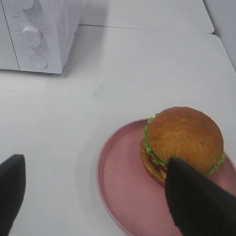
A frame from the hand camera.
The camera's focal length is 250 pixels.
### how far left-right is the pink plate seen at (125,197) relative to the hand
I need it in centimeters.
right 4.3 centimeters

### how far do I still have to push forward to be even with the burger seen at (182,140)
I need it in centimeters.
about 17.8 centimeters

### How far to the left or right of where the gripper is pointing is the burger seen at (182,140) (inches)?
right 4.4 inches

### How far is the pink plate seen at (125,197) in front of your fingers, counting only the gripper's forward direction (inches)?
about 7.4 inches

